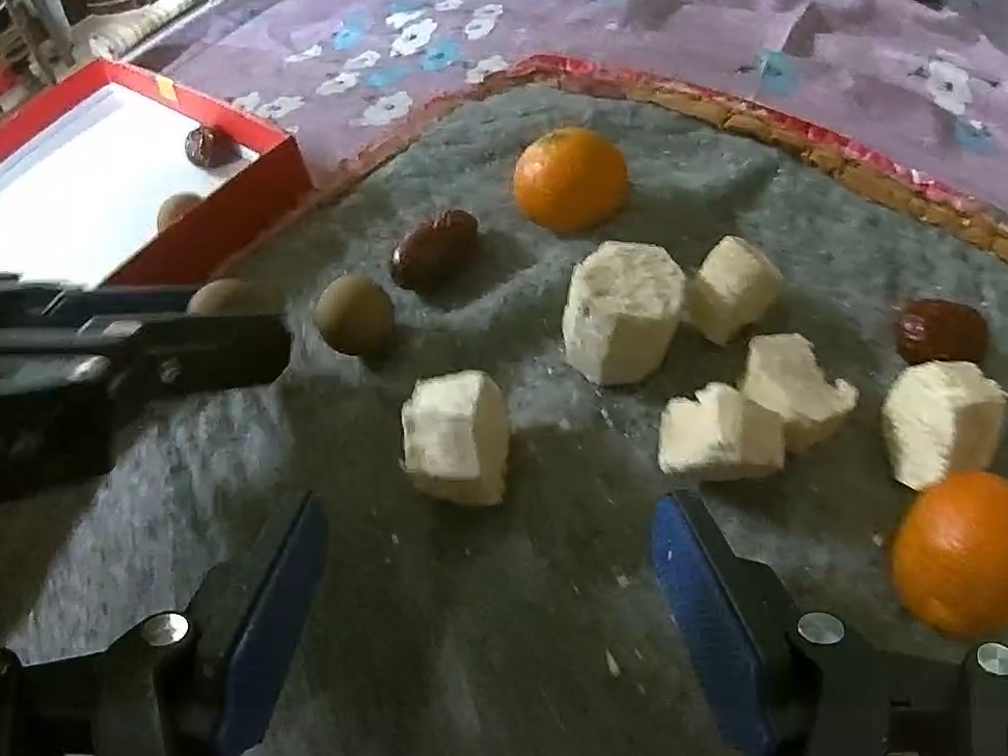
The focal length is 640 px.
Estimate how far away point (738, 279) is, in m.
0.144
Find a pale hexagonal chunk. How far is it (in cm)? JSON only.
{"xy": [626, 297], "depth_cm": 14.1}
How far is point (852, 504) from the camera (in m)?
0.125
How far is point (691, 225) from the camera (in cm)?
18.0
